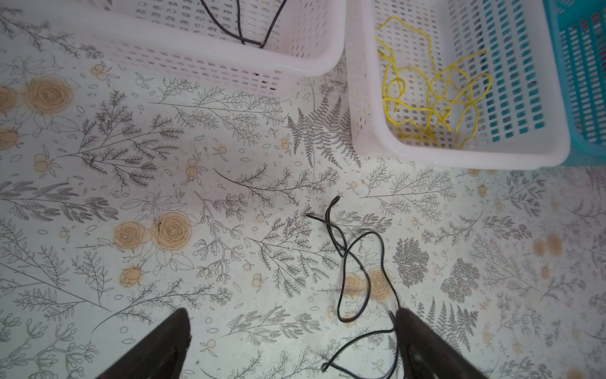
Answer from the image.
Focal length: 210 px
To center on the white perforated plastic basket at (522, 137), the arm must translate right.
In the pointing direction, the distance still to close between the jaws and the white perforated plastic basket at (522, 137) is 8.4 in.
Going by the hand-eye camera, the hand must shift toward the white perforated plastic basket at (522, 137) up.
